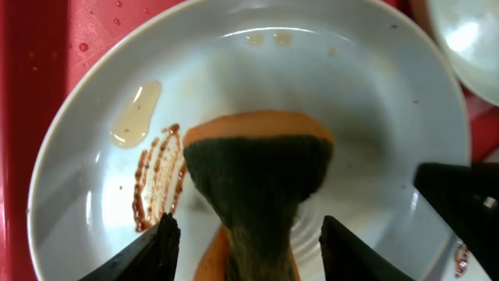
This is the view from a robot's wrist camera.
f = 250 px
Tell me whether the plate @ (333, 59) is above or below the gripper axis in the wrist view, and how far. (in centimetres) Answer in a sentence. Shift 5.6 centimeters up to line up.
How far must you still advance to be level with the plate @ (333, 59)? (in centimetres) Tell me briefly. Roughly 4.1 centimeters ahead of the tips.
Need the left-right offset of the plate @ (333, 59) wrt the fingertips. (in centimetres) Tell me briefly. About 3.6 centimeters to the right.
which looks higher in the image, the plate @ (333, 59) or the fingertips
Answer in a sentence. The plate @ (333, 59) is higher in the image.
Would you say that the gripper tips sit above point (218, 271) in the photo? Yes.
